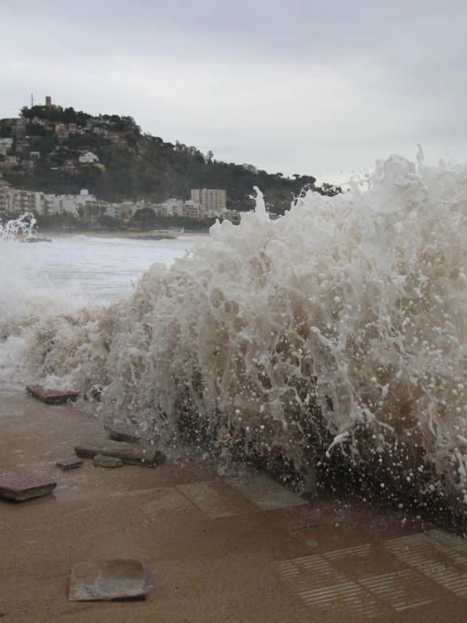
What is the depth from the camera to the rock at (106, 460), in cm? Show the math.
Edge pixels: (92, 459), (123, 464)
Real size parallel to the image plane ≈ 20.4 cm
Size in the image = sqrt((123 - 92)^2 + (464 - 459)^2) = 31 px
Focal length ≈ 600 px
Depth = focal length * real size / size in the image = 600 * 20.4 / 31 = 394.8 cm
